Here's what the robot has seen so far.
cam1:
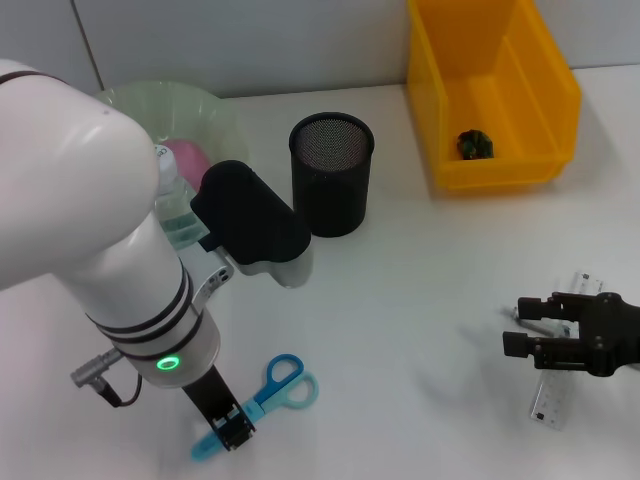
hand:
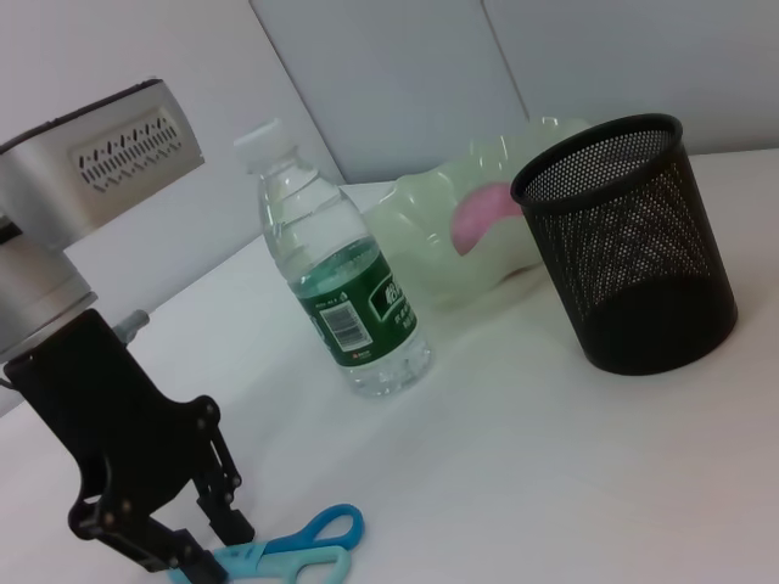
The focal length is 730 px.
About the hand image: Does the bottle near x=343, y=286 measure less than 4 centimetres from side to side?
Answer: No.
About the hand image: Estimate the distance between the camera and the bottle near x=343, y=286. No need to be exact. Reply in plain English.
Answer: 43 centimetres, roughly.
